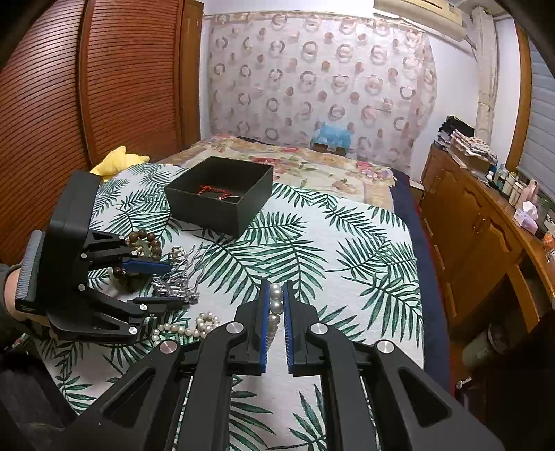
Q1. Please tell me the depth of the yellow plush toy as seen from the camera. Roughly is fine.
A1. 25 in

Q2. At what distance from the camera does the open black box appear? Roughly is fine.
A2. 15 in

